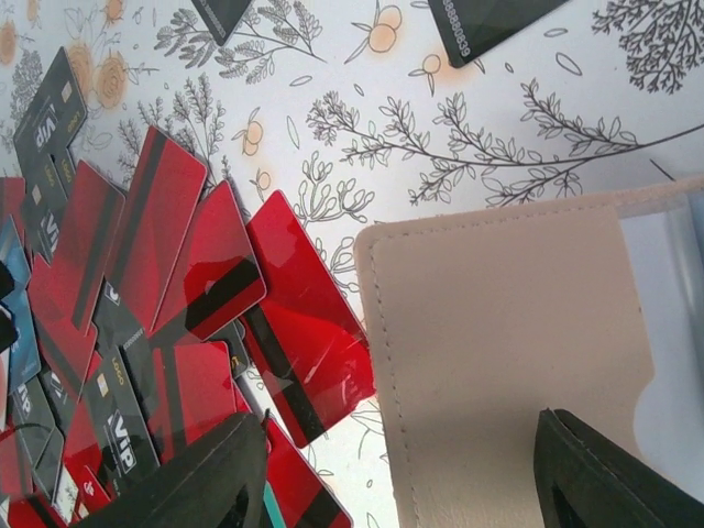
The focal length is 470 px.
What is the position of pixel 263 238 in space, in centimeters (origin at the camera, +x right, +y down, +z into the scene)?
(-3.4, -1.0, 19.0)

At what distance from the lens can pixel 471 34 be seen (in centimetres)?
13.6

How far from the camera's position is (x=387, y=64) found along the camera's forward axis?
0.154 meters

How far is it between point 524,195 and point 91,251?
23.8 cm

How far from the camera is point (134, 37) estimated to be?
247mm

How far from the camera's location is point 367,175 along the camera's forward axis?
0.523 ft

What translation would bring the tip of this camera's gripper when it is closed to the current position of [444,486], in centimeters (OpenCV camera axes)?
(0.8, 1.0, -0.1)

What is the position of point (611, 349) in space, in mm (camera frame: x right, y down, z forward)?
(56, 18, 97)

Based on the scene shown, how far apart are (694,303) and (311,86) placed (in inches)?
5.50

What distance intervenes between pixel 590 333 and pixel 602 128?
0.054 meters

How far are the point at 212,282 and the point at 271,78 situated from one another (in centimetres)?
8.7

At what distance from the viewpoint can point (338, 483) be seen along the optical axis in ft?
0.555

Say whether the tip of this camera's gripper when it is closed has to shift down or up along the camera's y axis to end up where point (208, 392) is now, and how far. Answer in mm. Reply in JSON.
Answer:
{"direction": "down", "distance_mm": 20}

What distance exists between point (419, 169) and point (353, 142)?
0.029 m

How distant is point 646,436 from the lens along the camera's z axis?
99 mm

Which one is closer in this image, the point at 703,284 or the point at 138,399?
the point at 703,284

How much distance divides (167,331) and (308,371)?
0.086 metres

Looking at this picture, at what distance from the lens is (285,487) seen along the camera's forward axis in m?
0.184

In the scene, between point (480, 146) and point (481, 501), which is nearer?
point (481, 501)

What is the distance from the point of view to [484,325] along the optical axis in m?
0.096

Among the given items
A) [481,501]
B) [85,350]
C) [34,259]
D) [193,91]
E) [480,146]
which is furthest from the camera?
[34,259]

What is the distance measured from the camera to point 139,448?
243 mm

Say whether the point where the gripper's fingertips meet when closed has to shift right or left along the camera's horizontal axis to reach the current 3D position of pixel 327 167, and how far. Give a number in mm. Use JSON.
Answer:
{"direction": "left", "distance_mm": 19}

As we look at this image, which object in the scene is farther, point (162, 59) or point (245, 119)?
point (162, 59)

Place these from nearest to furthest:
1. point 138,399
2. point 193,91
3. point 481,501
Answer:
point 481,501 → point 193,91 → point 138,399

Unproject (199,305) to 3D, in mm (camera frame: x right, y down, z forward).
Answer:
(-66, 18, 213)

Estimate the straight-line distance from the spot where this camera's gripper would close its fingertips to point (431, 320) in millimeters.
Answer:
24
